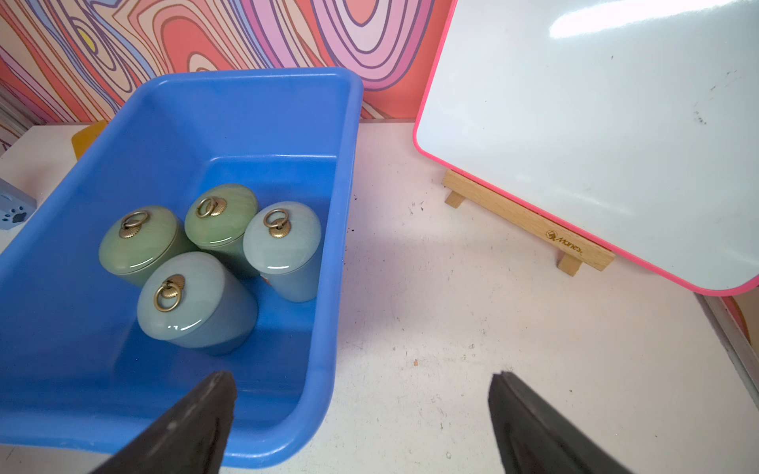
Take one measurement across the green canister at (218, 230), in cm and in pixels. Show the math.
Real span ≈ 6.3 cm
Edge pixels: (185, 230), (244, 231)
Span in pixels = √((244 − 185)² + (231 − 230)²) = 59 px
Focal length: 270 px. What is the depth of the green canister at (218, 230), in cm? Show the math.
Distance from the camera = focal length × real span / span in pixels = 270 × 6.3 / 59 = 28.8 cm
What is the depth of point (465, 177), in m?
0.343
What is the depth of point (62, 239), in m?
0.272
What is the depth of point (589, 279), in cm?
32.6
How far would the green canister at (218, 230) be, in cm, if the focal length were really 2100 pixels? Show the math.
Distance from the camera = focal length × real span / span in pixels = 2100 × 6.3 / 59 = 224.2 cm
